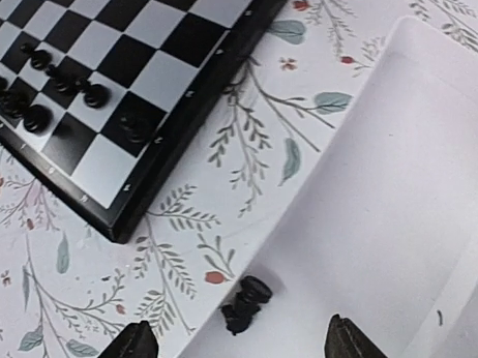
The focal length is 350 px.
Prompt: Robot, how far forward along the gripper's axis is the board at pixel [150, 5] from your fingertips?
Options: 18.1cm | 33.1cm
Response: 18.1cm

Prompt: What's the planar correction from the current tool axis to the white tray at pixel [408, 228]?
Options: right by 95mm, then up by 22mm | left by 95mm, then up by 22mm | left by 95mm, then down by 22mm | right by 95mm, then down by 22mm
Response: right by 95mm, then down by 22mm

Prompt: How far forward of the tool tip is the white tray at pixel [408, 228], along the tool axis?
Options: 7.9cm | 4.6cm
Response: 7.9cm

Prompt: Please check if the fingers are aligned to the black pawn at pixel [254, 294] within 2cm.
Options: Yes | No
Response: No

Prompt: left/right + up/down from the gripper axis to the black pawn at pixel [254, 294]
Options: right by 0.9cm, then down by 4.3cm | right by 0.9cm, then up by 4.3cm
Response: right by 0.9cm, then down by 4.3cm

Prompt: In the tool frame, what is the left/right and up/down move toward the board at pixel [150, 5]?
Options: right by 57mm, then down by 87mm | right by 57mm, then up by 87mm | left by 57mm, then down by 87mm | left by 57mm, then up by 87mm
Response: left by 57mm, then up by 87mm

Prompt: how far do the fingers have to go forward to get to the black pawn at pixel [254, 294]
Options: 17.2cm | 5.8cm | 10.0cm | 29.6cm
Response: 5.8cm

